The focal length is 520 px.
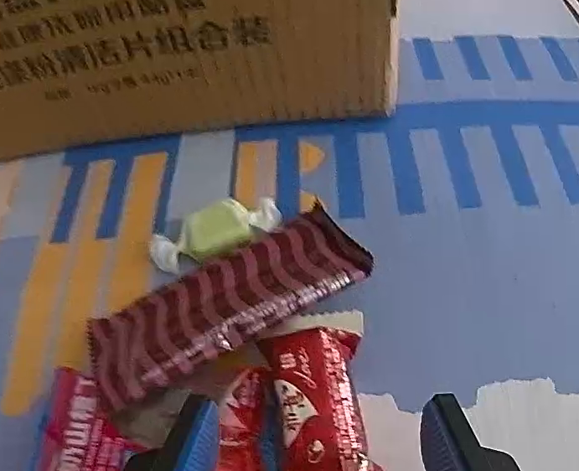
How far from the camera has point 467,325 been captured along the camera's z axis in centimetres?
16.3

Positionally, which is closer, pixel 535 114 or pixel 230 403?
pixel 230 403

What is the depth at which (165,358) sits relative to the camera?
0.495ft

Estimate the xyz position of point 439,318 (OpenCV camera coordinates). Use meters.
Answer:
(0.050, 0.027, 0.166)

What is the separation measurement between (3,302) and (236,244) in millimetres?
106

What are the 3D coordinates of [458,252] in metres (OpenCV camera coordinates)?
(0.061, 0.006, 0.179)

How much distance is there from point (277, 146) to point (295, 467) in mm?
137

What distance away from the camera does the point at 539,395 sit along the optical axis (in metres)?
0.145

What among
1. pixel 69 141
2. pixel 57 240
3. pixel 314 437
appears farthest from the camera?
pixel 69 141

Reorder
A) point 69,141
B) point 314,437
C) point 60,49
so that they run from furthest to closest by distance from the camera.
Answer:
point 69,141 > point 60,49 > point 314,437

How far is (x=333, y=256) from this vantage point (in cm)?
16.8

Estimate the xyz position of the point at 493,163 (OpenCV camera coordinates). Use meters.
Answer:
(0.084, -0.031, 0.201)

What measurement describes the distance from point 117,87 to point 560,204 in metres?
0.188

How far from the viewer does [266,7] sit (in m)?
0.173

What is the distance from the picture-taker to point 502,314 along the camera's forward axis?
0.163m

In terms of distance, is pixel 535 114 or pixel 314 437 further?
pixel 535 114

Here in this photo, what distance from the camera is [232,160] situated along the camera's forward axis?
0.220 meters

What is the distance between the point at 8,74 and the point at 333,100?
143 millimetres

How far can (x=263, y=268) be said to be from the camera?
0.170 metres

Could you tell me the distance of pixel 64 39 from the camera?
18.2cm

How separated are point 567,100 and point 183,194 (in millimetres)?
185

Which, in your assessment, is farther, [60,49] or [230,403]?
[60,49]

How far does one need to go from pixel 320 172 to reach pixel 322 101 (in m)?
0.031
